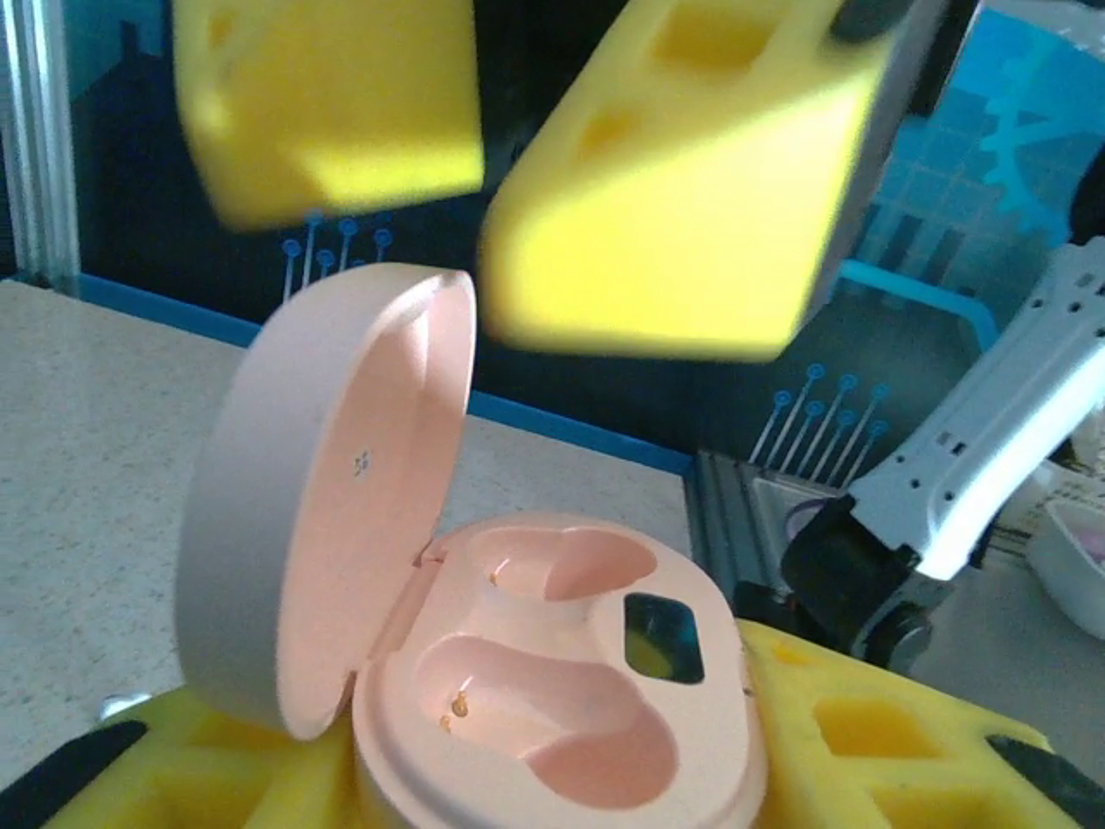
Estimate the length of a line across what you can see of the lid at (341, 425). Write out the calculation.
Physical span ≈ 4.1 cm
Edge pixels: (234, 713), (402, 265)
Span in the image = √((402 - 234)² + (713 - 265)²) = 478 px
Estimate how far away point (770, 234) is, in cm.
6.5
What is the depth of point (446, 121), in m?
0.110
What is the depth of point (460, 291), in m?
0.078
